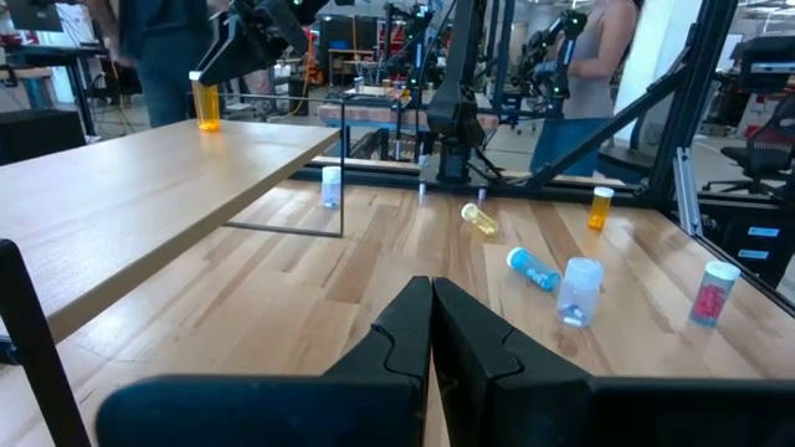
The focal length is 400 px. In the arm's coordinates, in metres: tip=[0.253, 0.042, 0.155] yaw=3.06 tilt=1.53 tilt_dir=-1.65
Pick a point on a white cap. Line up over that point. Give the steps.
White cap: at (718, 268)
Where the gripper would land: below the image
Offset right in the image ~ 0.299 m
Offset up in the image ~ 0.246 m
Image right, in the arm's axes = (cos(yaw), sin(yaw)) = (cos(3.06), sin(3.06)) = (-0.997, 0.082)
Image up, in the arm's axes = (-sin(yaw), cos(yaw)) = (-0.082, -0.997)
Move = offset right * image right + offset up * image up = 0.299 * (-0.997, 0.082) + 0.246 * (-0.082, -0.997) = (-0.318, -0.221) m
Target = tip + move = (0.253, 0.042) + (-0.318, -0.221) = (-0.065, -0.179) m
Distance to move = sqrt((-0.318)**2 + (-0.221)**2) = 0.387 m
Lined up already (within 0.02 m)? 0.387 >= 0.02, so no
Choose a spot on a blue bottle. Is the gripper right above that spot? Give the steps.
Blue bottle: at (523, 261)
Where the gripper would land: below the image
Offset right in the image ~ 0.139 m
Offset up in the image ~ 0.331 m
Image right, in the arm's axes = (cos(yaw), sin(yaw)) = (cos(3.06), sin(3.06)) = (-0.997, 0.082)
Image up, in the arm's axes = (-sin(yaw), cos(yaw)) = (-0.082, -0.997)
Move = offset right * image right + offset up * image up = 0.139 * (-0.997, 0.082) + 0.331 * (-0.082, -0.997) = (-0.166, -0.319) m
Target = tip + move = (0.253, 0.042) + (-0.166, -0.319) = (0.087, -0.277) m
Distance to move = sqrt((-0.166)**2 + (-0.319)**2) = 0.360 m
Lined up (within 0.02 m)? 0.360 >= 0.02, so no
